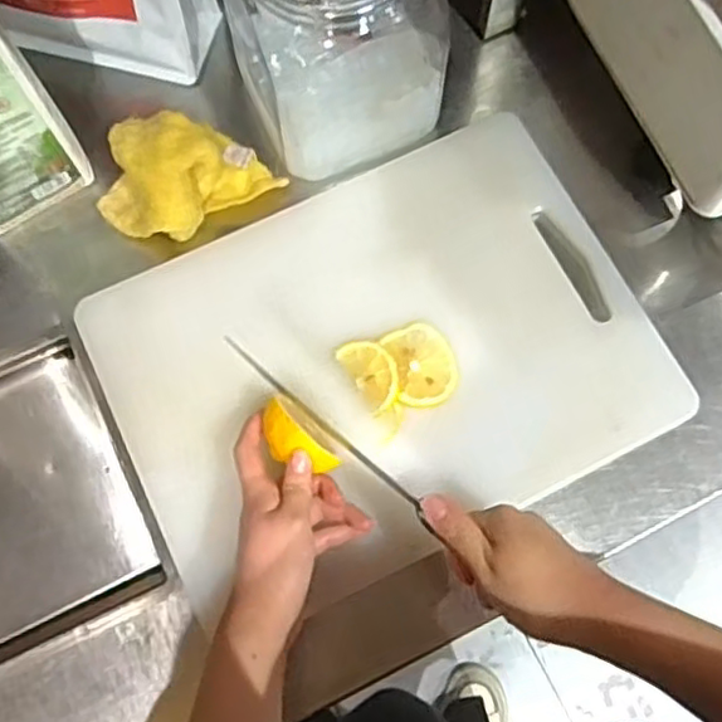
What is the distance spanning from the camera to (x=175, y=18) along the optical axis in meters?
0.63

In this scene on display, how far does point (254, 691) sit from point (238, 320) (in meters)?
0.28

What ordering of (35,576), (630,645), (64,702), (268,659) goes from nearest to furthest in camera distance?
(630,645), (268,659), (64,702), (35,576)

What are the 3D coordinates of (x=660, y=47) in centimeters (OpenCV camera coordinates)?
(20.1, -21.0, 53.7)

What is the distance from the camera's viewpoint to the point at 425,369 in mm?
572

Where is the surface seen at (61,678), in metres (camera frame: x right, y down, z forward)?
(-0.199, 0.211, 0.520)

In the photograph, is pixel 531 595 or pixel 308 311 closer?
pixel 531 595

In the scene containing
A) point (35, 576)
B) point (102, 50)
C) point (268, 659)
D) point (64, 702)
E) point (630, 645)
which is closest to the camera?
point (630, 645)

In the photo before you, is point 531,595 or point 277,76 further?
point 277,76

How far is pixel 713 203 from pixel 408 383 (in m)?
0.25

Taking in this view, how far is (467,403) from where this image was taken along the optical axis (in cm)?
57.3

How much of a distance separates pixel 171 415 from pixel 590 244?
1.123 feet

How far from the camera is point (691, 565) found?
53.76 inches

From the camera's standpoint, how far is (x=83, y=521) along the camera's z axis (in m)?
0.60

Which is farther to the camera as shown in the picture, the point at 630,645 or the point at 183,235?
the point at 183,235

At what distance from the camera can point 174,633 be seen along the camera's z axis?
1.751ft

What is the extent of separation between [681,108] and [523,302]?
0.17m

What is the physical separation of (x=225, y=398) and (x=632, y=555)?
0.99 meters

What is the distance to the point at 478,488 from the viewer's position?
0.56m

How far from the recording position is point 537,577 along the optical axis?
0.41 metres

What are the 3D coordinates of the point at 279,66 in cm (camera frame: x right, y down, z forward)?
(-6.0, -21.7, 59.1)

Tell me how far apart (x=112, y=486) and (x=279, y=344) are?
169 millimetres

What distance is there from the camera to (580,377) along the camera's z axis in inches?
22.78
